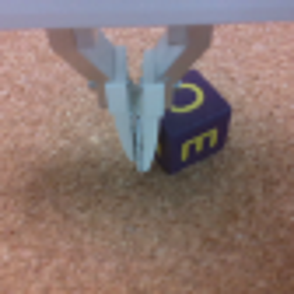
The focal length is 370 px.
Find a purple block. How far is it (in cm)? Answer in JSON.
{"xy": [194, 127], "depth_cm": 17.2}
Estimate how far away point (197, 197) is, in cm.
18.6
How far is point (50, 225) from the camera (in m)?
0.181
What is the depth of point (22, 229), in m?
0.181
